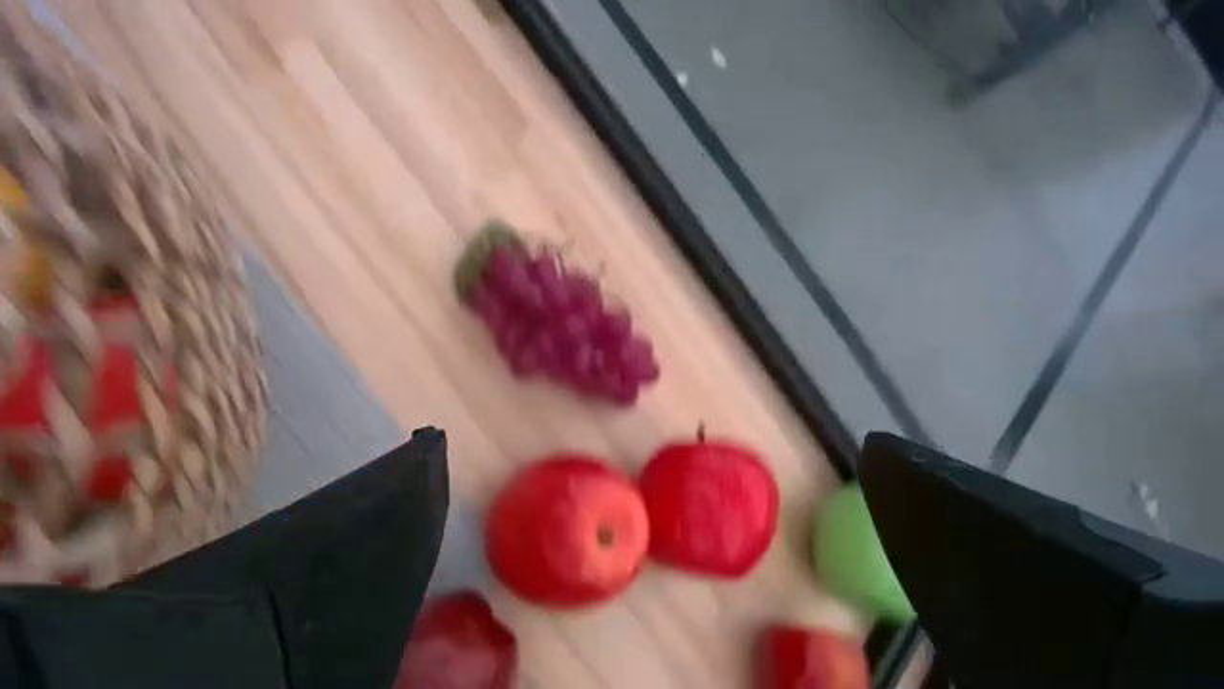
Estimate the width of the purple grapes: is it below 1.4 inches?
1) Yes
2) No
2)
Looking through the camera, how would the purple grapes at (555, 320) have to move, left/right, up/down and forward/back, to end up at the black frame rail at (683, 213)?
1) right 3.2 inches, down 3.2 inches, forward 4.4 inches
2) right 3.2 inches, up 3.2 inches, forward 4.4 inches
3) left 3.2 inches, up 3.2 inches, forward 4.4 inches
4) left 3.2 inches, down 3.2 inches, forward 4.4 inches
2)
